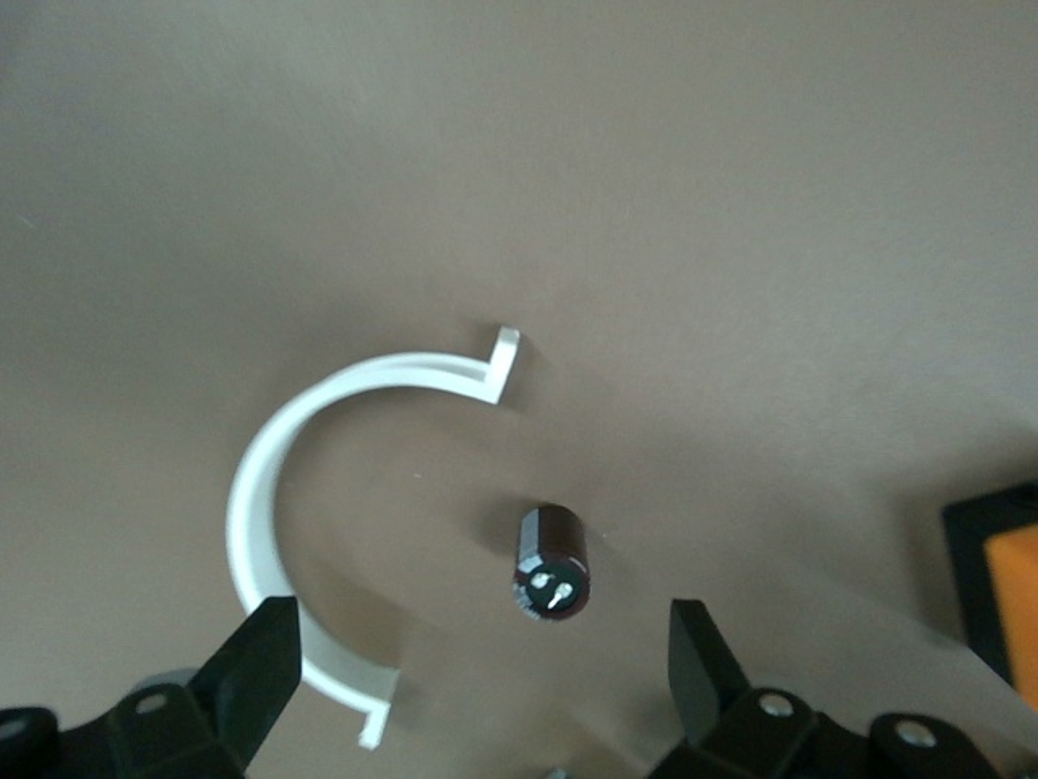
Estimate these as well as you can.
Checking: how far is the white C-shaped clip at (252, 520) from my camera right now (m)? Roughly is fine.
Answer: It's roughly 0.26 meters from the lens.
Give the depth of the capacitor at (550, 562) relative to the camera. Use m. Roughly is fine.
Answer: It's about 0.23 meters away.
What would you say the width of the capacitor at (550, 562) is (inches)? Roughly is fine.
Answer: I'd put it at 1 inch.
